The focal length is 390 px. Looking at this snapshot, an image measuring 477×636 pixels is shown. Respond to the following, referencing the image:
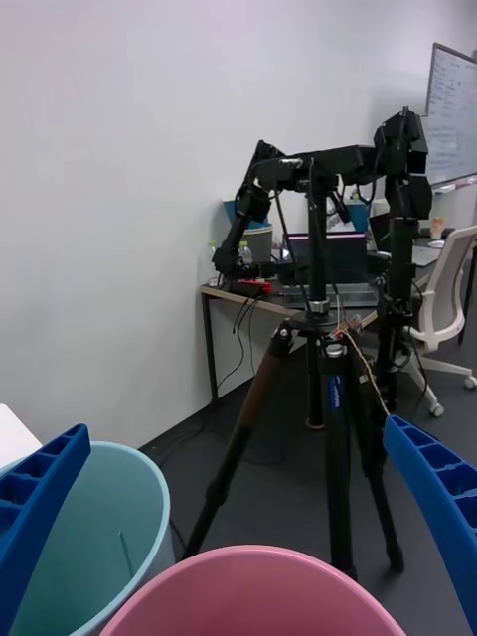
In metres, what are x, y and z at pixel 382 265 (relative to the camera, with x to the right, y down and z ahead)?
(0.671, -0.251, 1.769)

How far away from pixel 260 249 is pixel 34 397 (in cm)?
108.7

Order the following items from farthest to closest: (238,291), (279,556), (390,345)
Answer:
(238,291) → (390,345) → (279,556)

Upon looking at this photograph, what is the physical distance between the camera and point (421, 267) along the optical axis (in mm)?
1890

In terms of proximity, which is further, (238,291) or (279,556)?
(238,291)

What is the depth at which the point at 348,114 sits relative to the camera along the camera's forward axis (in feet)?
7.662

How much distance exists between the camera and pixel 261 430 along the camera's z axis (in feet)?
6.288

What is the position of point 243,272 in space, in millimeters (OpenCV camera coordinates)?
(24, -118, 960)

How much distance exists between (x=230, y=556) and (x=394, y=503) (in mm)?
1468

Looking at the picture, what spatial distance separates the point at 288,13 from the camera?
5.984 ft

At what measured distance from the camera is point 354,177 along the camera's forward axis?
0.579m

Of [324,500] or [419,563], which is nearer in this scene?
[419,563]

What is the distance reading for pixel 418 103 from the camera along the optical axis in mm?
2947

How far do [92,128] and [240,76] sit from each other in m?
0.772

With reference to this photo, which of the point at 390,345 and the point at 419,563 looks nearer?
the point at 390,345

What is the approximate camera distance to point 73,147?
4.248 ft

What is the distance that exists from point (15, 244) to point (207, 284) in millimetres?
834

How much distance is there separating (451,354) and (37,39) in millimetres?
2593

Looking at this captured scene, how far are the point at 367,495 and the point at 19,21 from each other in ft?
6.395

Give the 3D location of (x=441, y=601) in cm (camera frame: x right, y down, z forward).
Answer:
(60.5, 82.0, 112.4)

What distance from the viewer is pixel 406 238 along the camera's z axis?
56.0 centimetres

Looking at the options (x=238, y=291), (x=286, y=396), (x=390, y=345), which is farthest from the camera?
(x=286, y=396)

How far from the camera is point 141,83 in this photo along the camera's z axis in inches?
55.55
